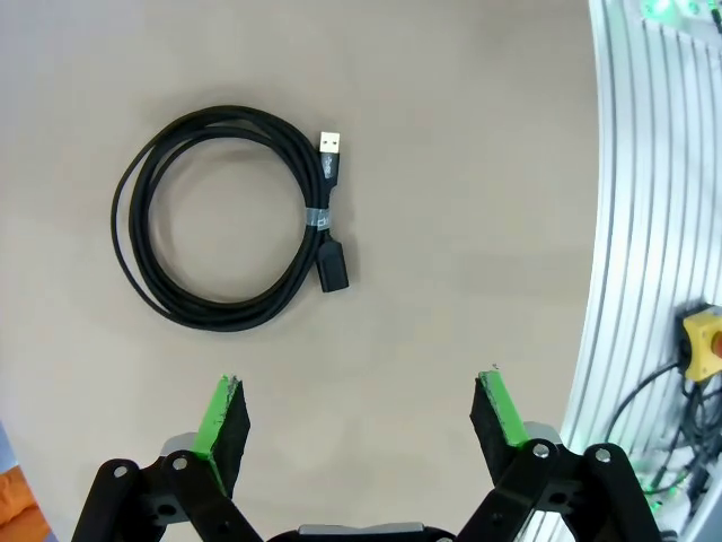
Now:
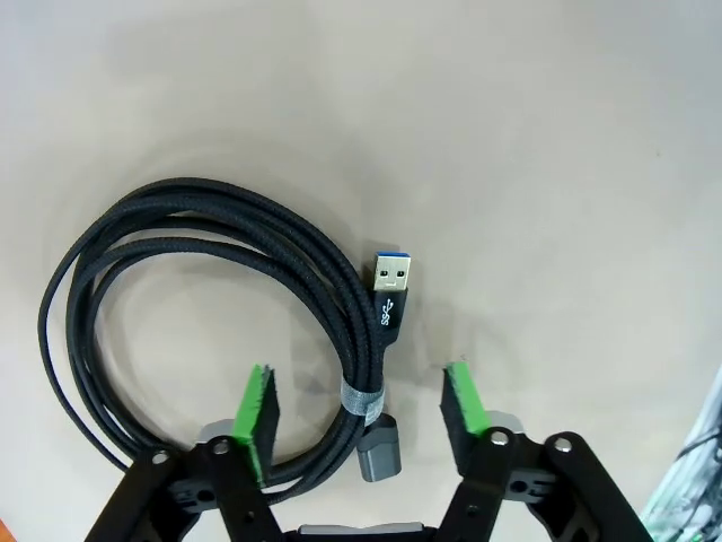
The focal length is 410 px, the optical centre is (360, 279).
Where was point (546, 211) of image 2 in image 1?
[415, 109]
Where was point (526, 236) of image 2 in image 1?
[404, 123]
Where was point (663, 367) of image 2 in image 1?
[534, 214]
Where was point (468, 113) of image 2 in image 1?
[364, 63]
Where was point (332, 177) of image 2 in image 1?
[295, 102]
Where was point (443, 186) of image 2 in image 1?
[354, 101]
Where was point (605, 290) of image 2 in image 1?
[465, 154]
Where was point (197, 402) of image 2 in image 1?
[213, 254]
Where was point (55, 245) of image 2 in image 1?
[128, 159]
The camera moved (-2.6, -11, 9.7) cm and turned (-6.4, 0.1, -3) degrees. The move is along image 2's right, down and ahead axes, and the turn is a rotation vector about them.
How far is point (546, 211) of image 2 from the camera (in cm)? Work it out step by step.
Match in image 1: (415, 109)
Lens distortion: too large to triangulate
Depth: about 13.7 cm
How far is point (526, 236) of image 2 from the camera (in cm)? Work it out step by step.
Match in image 1: (404, 123)
Lens distortion: too large to triangulate
Depth: about 14.0 cm
